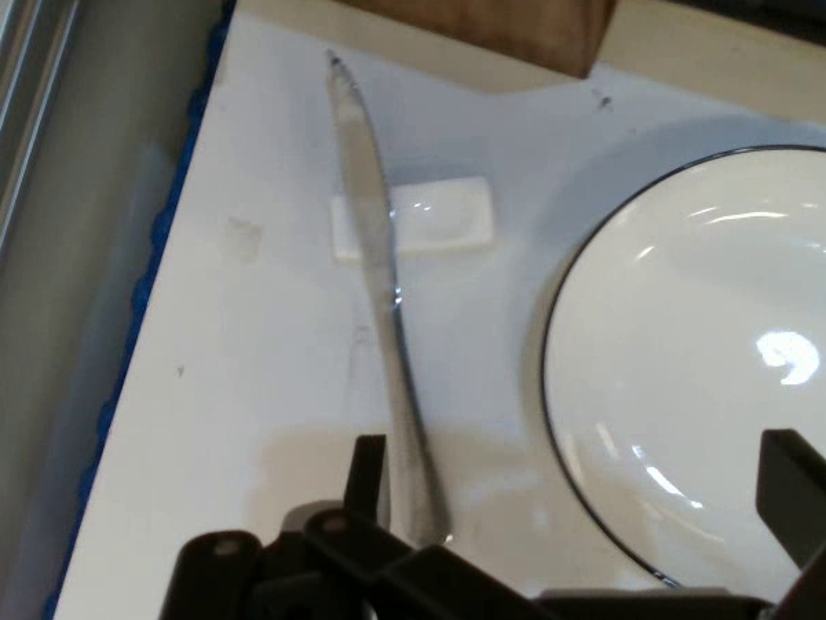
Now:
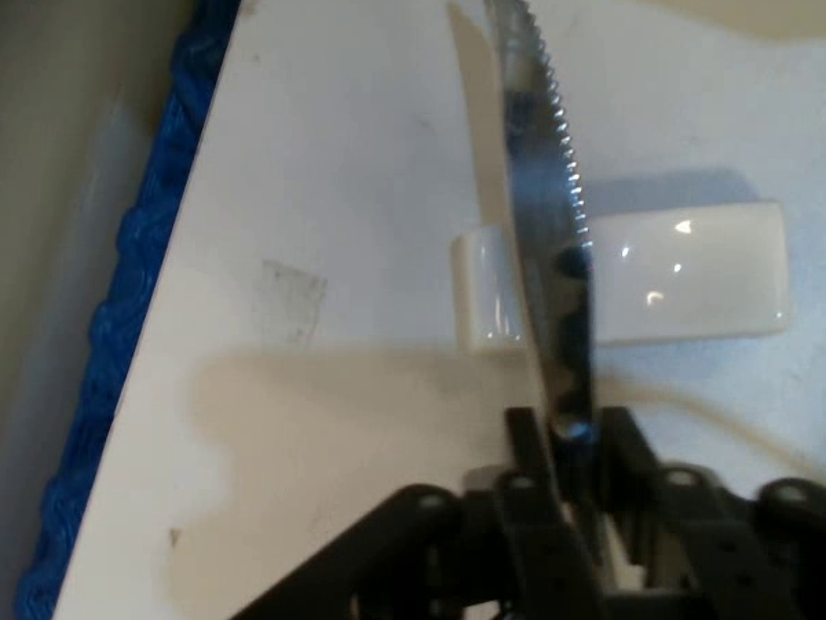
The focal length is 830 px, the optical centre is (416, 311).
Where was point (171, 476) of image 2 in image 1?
[177, 339]
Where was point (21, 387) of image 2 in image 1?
[84, 338]
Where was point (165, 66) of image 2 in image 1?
[184, 113]
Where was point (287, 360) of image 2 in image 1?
[240, 273]
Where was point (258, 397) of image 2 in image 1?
[225, 294]
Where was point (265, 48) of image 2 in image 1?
[228, 102]
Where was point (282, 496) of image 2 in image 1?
[238, 348]
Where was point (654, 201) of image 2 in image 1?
[435, 180]
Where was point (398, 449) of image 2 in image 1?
[300, 319]
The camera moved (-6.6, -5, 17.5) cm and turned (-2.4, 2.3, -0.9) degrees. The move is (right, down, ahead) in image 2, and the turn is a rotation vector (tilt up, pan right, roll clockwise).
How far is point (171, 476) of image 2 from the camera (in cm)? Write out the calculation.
Match in image 1: (177, 339)
Lens distortion: small
Without the rotation = (177, 339) rotated by (2.4, -2.3, 0.9) degrees = (140, 300)
Parallax in y = 300 - 476 = -176 px
Pixels from centre = 300 - 311 = -11 px
Depth = (focal length * move down - pixels from centre * move ahead) / parallax = (830 * (-5) - (-11) * 17.5) / (-176) = (-4150 - (-192.5)) / (-176) = -3957.5 / (-176) = 22.5 cm
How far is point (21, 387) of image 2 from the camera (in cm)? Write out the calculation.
Match in image 1: (84, 338)
Lens distortion: small
Without the rotation = (84, 338) rotated by (2.4, -2.3, 0.9) degrees = (45, 298)
Parallax in y = 298 - 387 = -89 px
Pixels from centre = 298 - 311 = -13 px
Depth = (focal length * move down - pixels from centre * move ahead) / parallax = (830 * (-5) - (-13) * 17.5) / (-89) = (-4150 - (-227.5)) / (-89) = -3922.5 / (-89) = 44.1 cm
